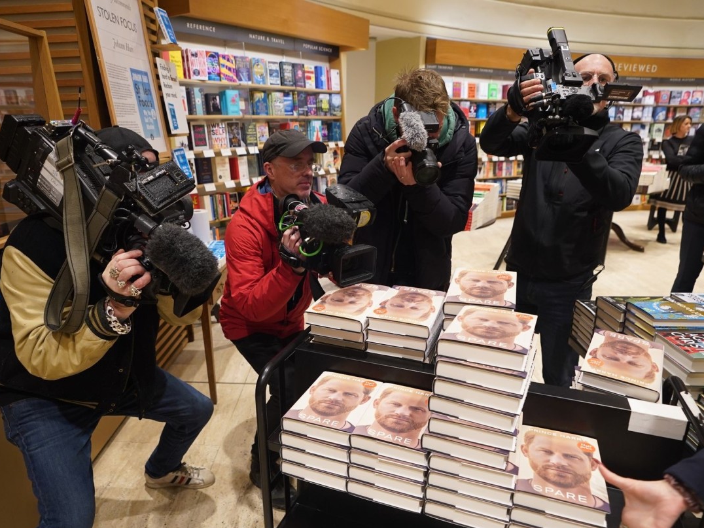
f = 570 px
Input: How far back from the lens is the video camera on shoulder at [561, 101] (meters)? Just the number.
Output: 1.76
